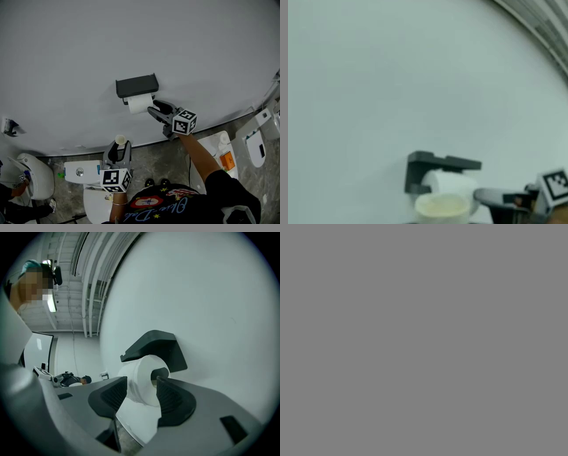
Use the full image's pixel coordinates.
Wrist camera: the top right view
The estimated depth of the surface at (x=331, y=139) from the camera is 29 cm.
Going straight from the surface at (x=527, y=153) to the surface at (x=517, y=209) covers 49 cm.
The surface at (x=527, y=153) is at a depth of 53 cm.
The z-distance from the camera to the surface at (x=519, y=130) is 56 cm.
From the look of it, the surface at (x=517, y=209) is 16 cm from the camera.
Seen from the camera, of the surface at (x=362, y=192) and the surface at (x=548, y=203) the further one is the surface at (x=362, y=192).
The distance from the camera to the surface at (x=388, y=129) comes out to 35 cm.
Straight-line distance, the surface at (x=519, y=130) to the surface at (x=548, y=203): 50 cm.
